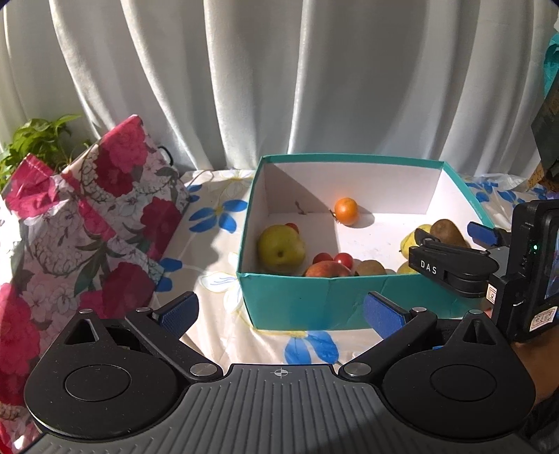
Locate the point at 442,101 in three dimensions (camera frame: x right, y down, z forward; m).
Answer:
(0.321, -0.254, 0.394)

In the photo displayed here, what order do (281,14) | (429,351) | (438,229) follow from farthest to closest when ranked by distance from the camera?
(281,14), (438,229), (429,351)

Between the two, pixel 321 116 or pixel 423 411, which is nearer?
pixel 423 411

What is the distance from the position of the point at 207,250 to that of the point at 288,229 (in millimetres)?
136

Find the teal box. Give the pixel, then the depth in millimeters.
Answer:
(314, 300), 231 millimeters

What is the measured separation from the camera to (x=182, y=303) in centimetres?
11.6

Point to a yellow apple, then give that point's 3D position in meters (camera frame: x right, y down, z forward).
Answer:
(282, 248), at (0.003, 0.021, 0.308)

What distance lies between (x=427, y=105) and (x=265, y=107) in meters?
0.319

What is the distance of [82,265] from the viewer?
10.22 inches

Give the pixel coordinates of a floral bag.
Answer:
(87,216)

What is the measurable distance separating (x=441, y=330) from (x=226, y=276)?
297 millimetres

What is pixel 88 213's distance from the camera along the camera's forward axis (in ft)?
0.843

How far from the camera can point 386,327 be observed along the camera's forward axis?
0.108m

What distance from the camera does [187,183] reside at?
1.704 ft

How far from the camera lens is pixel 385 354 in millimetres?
67

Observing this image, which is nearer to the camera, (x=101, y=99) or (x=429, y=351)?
(x=429, y=351)

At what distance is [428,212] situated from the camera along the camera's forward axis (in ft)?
1.321

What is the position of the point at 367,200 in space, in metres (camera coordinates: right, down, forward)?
(0.140, -0.048, 0.399)

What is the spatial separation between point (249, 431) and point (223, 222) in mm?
395

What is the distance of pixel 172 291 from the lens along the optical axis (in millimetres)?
329
